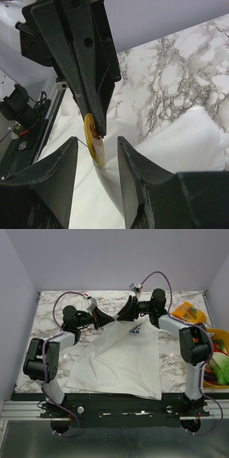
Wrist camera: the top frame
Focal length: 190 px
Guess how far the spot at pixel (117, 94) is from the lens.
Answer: Around 52.1 cm.
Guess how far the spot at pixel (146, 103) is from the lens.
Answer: Around 45.5 cm.
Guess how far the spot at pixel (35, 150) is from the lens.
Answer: Around 51.2 cm.
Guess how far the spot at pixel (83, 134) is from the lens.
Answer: Around 47.2 cm.
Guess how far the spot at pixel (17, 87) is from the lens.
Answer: Around 50.7 cm.
